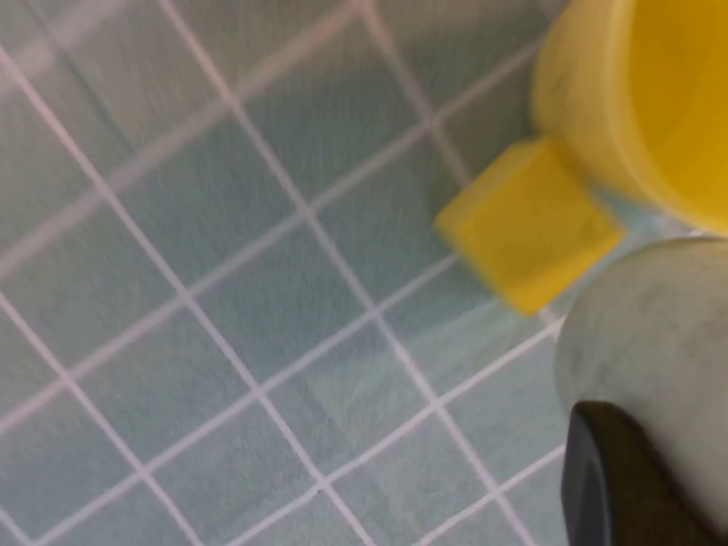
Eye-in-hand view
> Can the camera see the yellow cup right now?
yes
